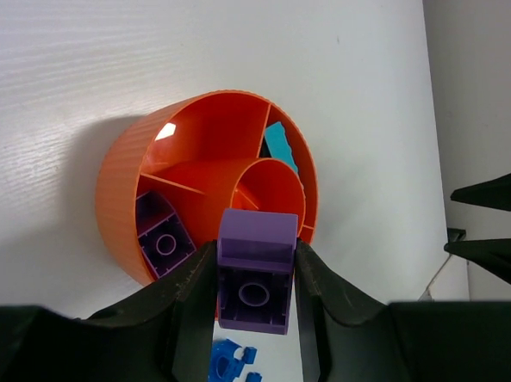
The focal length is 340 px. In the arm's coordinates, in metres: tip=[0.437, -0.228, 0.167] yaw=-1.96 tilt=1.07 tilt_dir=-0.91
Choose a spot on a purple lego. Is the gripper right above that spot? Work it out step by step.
Purple lego: pixel (255, 297)
Going straight down, the gripper lands at: (256, 249)
Error right in the picture ≈ -0.003 m
Error up in the picture ≈ -0.021 m
Picture right, in the arm's axes = (cos(yaw), sin(yaw)) = (cos(-1.96), sin(-1.96)) = (-0.379, -0.925)
Picture up, in the arm's axes = (-sin(yaw), cos(yaw)) = (0.925, -0.379)
Move = error right × picture right + error up × picture up = -0.003 × (-0.379, -0.925) + (-0.021) × (0.925, -0.379) = (-0.018, 0.011) m
Goal = tip + move = (0.437, -0.228) + (-0.018, 0.011) = (0.419, -0.217) m
Length of the move = √((-0.018)² + 0.011²) = 0.021 m
Lined up (within 0.02 m)? 0.021 ≥ 0.02, so no
